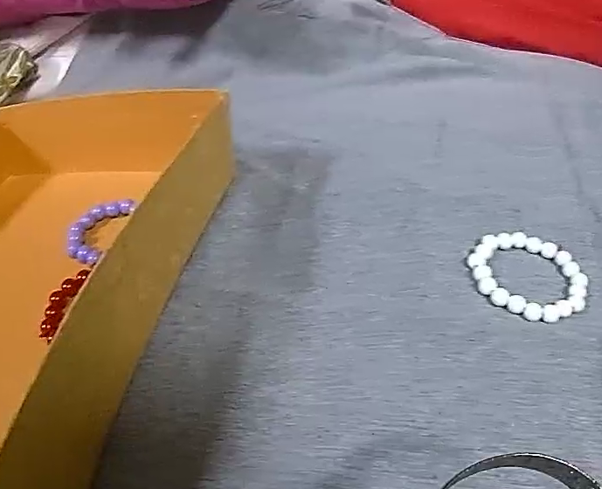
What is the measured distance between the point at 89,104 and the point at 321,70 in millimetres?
256

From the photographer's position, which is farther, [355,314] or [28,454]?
[355,314]

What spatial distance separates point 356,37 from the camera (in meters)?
0.555

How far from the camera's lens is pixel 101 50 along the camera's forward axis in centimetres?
55.1

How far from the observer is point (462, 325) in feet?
0.814

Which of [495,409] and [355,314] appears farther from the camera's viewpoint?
[355,314]

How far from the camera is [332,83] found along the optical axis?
0.492 metres

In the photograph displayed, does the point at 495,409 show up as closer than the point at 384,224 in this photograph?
Yes

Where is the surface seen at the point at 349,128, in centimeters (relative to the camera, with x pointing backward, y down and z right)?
(-40.8, -9.0, 3.4)

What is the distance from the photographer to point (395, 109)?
1.446ft

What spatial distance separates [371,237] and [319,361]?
93 mm

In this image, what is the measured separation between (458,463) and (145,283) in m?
0.157

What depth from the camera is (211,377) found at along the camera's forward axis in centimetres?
23.0

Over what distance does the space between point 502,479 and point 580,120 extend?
1.280 ft

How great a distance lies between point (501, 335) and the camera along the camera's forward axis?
24.2cm

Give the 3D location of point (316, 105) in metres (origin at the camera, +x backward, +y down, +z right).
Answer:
(-0.448, -0.119, 0.009)

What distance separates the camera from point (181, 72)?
0.521 metres
